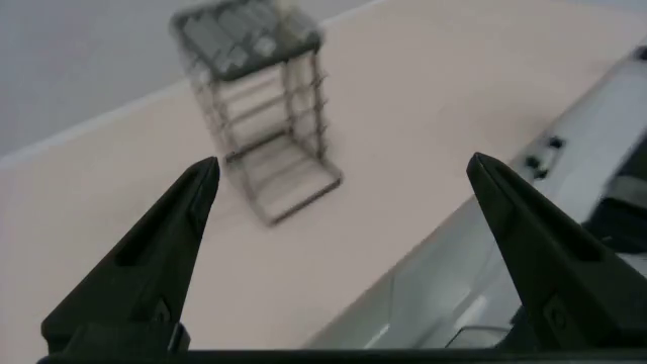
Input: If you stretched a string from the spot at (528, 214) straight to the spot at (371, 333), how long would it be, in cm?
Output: Around 36.9cm, point to point.
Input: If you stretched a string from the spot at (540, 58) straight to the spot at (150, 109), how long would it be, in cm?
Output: Around 72.2cm, point to point.
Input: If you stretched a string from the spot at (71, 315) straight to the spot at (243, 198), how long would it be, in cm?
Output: Around 35.2cm, point to point.
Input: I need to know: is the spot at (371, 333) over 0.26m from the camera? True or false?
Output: True.
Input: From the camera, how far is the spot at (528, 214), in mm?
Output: That's 93mm.
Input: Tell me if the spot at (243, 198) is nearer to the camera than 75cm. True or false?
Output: True.
